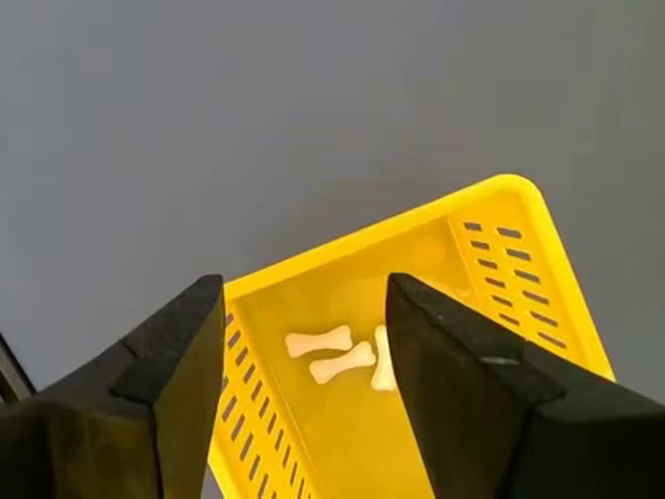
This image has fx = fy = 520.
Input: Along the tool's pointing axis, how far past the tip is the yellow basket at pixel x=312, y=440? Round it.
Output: 7 centimetres
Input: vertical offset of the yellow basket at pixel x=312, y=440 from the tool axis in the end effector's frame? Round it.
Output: down by 11 centimetres
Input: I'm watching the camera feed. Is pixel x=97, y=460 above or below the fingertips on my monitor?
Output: below
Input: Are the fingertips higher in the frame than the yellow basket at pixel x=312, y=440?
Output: yes
